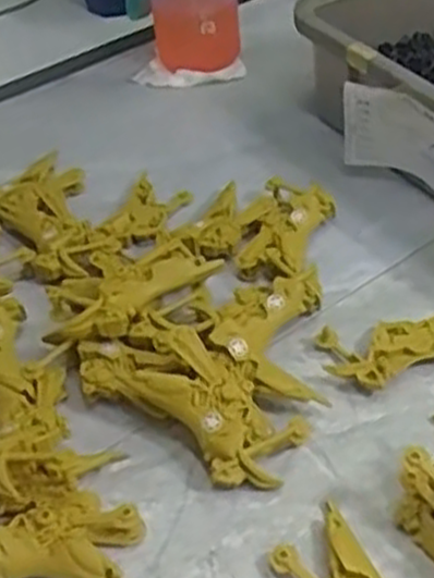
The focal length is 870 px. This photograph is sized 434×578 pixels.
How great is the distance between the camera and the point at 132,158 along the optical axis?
0.737 m

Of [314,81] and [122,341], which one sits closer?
[122,341]

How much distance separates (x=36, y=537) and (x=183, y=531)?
75 mm

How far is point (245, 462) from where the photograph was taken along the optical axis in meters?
0.471

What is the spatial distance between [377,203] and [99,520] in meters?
0.322

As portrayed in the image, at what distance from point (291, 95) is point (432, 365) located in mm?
334

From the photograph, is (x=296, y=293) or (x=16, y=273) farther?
(x=16, y=273)

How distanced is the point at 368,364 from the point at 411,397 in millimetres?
32

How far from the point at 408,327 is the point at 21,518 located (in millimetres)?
252

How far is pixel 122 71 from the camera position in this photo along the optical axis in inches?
33.05

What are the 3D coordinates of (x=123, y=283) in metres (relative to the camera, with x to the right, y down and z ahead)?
(-0.058, -0.004, 0.543)

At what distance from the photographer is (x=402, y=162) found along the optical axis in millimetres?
634

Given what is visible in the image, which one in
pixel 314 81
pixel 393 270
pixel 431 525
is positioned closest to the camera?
pixel 431 525

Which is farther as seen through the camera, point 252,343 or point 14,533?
point 252,343

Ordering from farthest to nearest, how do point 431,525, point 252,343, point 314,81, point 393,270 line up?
point 314,81, point 393,270, point 252,343, point 431,525

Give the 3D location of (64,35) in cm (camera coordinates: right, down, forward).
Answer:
(-17.7, -29.6, 100.1)

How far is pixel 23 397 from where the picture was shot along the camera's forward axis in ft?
1.698

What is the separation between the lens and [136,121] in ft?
2.565

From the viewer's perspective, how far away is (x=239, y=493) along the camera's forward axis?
18.62 inches

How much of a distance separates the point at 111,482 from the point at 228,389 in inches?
3.23

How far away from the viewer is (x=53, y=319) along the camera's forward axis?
21.94 inches

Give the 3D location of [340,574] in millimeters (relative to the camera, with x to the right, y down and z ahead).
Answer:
(60, 138, 427)

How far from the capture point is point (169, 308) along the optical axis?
0.556 m
